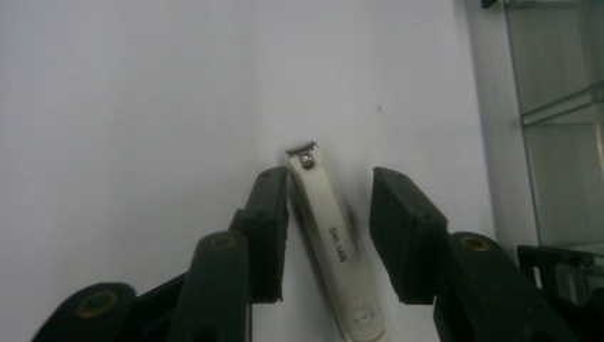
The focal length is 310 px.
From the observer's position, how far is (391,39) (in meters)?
0.119

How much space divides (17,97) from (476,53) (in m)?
0.172

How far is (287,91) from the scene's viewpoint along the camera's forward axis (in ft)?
0.378

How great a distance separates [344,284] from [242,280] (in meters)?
0.052

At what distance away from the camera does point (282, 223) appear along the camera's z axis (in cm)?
7.8

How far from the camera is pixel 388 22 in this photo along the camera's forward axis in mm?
120

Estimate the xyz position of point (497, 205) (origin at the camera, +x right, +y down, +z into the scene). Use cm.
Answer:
(7.3, 1.3, 11.4)

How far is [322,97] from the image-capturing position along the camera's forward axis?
116mm

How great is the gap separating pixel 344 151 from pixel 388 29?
0.169 ft

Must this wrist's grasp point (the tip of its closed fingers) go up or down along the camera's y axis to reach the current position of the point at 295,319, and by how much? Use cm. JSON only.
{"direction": "down", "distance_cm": 4.5}

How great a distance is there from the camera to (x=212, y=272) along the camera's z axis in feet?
0.182

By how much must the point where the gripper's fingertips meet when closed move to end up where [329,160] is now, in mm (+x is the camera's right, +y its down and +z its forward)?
(1, -10, 0)

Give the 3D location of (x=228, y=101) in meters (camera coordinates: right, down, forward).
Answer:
(-0.027, -0.025, 0.114)

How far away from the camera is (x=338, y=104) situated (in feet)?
0.379

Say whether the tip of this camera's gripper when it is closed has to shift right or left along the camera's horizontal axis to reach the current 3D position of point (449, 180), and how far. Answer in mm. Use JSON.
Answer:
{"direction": "right", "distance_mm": 46}

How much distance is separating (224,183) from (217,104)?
0.029 m

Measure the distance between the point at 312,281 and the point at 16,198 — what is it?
10.7cm

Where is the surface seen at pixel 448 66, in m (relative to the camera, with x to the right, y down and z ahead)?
(0.057, -0.040, 0.119)

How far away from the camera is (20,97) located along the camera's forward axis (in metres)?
0.111

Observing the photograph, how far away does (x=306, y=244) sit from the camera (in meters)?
0.109

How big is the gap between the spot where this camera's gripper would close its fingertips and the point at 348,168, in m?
0.011

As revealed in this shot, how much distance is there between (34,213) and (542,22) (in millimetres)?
198
